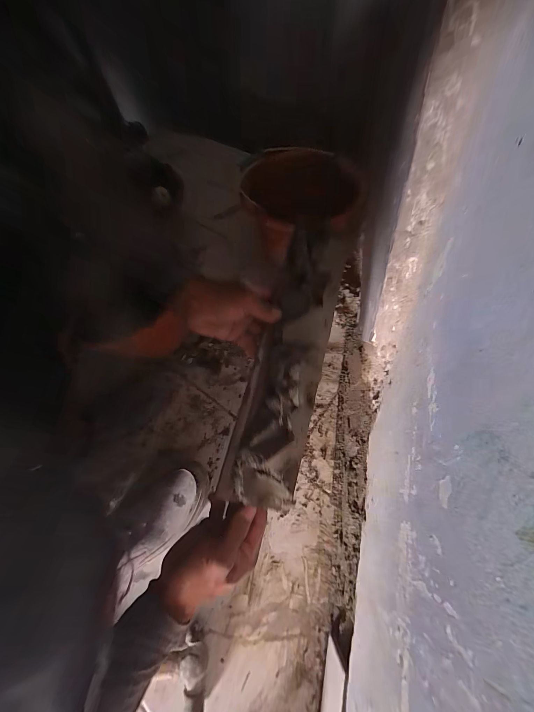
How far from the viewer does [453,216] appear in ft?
0.954

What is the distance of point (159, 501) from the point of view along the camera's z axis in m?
0.445

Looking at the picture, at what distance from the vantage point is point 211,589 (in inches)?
9.85

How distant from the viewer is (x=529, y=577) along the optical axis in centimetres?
11.3

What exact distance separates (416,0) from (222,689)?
1112mm

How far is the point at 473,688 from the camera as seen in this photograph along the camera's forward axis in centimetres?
12.9

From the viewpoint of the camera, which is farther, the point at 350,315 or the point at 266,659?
the point at 350,315

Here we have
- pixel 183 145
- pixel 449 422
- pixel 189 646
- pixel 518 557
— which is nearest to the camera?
pixel 518 557

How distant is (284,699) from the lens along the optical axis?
36.8 cm

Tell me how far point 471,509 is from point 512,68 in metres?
0.361

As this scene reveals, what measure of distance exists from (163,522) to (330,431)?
1.105 ft

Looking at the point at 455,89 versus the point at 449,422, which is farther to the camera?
the point at 455,89

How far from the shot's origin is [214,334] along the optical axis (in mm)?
332

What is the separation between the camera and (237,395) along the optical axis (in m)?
0.572

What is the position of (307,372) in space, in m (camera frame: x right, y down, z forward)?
(0.049, 0.020, 0.314)

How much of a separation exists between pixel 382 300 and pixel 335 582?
0.446 meters

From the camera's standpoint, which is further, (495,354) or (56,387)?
(56,387)

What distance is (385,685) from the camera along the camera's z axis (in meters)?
0.211

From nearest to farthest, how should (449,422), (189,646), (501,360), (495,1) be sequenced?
(501,360) → (449,422) → (495,1) → (189,646)

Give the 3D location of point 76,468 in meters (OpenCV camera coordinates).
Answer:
(-0.327, 0.193, 0.447)

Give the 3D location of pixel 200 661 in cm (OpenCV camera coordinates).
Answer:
(-9.7, 44.2, 37.8)

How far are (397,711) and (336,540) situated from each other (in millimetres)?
268

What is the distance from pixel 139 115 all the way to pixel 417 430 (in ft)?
5.149
